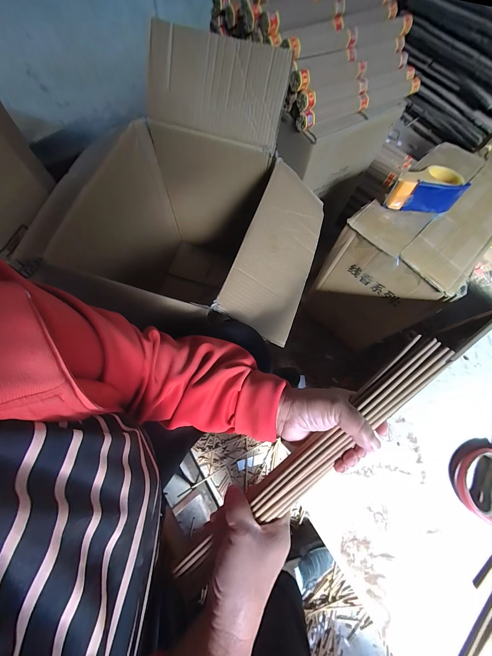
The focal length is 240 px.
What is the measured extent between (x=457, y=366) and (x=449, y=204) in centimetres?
36.2

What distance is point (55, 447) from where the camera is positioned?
14.7 centimetres

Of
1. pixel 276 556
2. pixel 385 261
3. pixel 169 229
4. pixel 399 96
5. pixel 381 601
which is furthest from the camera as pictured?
pixel 169 229

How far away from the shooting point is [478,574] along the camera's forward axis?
0.28 metres

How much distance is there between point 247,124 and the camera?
1.688 feet

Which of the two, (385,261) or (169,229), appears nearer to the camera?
(385,261)

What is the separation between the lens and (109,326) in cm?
23.3

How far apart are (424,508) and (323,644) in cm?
59.3

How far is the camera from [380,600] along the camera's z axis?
27.0 centimetres

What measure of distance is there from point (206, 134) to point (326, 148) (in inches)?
11.16

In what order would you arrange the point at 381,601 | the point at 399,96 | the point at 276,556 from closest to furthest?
the point at 276,556 → the point at 381,601 → the point at 399,96

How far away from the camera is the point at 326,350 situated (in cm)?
80.8

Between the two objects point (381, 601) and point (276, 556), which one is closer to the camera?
point (276, 556)

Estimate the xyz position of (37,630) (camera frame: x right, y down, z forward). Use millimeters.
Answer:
(-113, 164, 127)

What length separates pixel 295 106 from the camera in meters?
0.53

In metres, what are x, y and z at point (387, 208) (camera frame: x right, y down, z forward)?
(0.314, -0.265, 0.521)

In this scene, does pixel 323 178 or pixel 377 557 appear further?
pixel 323 178

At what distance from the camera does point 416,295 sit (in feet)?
1.73

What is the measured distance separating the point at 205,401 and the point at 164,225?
2.474ft

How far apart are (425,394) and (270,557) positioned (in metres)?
0.31

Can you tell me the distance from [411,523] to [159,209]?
0.92 metres

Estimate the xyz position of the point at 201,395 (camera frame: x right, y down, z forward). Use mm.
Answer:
(-50, 75, 262)

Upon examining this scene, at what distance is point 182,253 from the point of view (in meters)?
0.95
